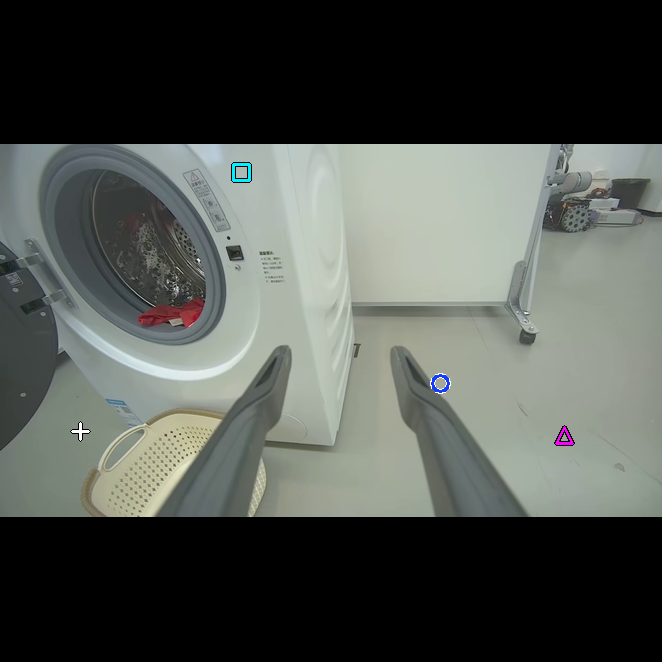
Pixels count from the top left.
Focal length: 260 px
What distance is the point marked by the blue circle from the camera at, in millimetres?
708 millimetres
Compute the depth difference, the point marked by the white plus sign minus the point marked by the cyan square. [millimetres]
422 millimetres
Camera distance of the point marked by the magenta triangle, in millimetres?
526 millimetres
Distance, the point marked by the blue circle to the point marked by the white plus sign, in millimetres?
1049 millimetres
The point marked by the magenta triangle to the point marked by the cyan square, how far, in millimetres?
774 millimetres
